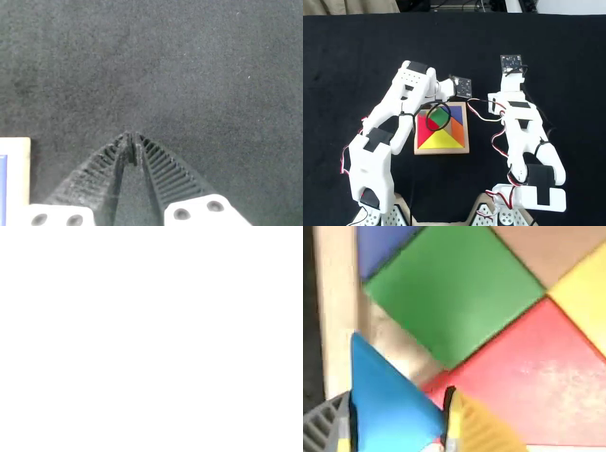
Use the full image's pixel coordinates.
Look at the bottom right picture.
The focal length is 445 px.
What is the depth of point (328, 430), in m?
0.108
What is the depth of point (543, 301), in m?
0.120
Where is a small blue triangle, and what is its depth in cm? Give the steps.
Position in the image: (381, 437)
Edges: (351, 417), (443, 414)
Apparent size = sqrt((443 - 351)^2 + (417 - 414)^2) = 92 px
Physical size: about 2.4 cm
Distance from the camera = focal length * physical size / apparent size = 445 * 2.4 / 92 = 11.6 cm
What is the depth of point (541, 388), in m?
0.131
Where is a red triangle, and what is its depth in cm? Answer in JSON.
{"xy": [548, 389], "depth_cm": 13.1}
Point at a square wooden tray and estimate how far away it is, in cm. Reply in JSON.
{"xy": [333, 256], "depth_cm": 12.3}
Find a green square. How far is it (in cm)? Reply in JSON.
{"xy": [456, 291], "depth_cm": 12.2}
